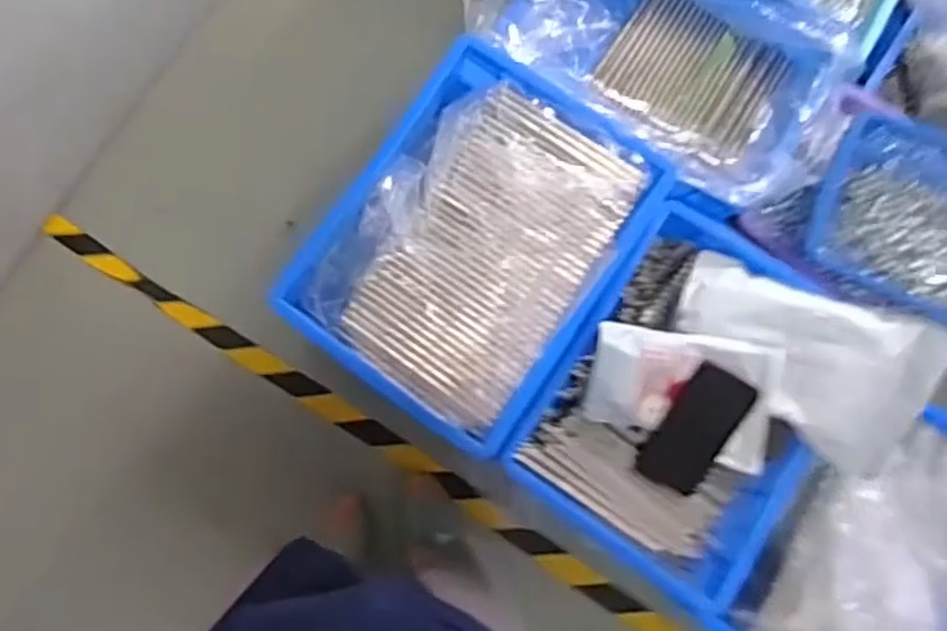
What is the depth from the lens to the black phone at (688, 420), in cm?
90.3
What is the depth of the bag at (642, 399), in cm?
90.5
